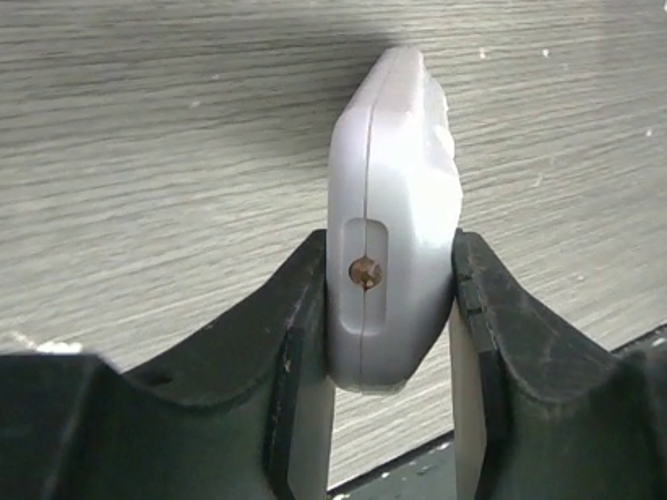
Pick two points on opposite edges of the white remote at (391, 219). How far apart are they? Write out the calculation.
Physical size ≈ 2.0 cm
Edge pixels: (329, 217), (457, 222)
Apparent size = √((457 - 329)² + (222 - 217)²) = 128 px
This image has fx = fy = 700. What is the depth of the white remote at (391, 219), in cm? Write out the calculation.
Distance = focal length · physical size / apparent size = 700 · 2.0 / 128 = 10.9 cm
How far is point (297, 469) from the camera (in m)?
0.088
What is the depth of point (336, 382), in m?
0.115
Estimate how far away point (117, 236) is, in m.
0.193
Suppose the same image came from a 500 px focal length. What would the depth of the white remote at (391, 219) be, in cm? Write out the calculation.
Distance = focal length · physical size / apparent size = 500 · 2.0 / 128 = 7.8 cm
